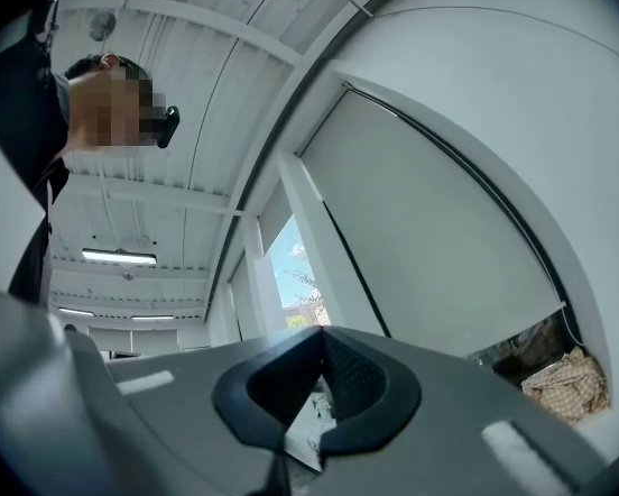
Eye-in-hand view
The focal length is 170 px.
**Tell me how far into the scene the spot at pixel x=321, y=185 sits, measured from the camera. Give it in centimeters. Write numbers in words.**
one hundred seventeen centimetres

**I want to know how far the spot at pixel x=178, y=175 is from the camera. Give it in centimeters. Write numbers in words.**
one hundred forty-eight centimetres

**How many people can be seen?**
One person

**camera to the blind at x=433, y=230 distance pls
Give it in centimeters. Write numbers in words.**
sixty-one centimetres

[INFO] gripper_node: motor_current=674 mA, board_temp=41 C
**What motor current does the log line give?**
The log line gives a motor current of 674 mA.

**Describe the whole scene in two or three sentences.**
The camera looks up from a gripper with dark jaws inside a bright room with white walls and a white beamed ceiling. Tall windows line the wall, with some blue sky showing through, and a checked cloth lies at the lower right. Part of someone in dark clothing shows at the upper left.

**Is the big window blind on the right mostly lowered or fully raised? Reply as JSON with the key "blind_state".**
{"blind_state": "mostly lowered"}

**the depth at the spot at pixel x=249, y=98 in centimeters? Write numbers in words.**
one hundred eleven centimetres

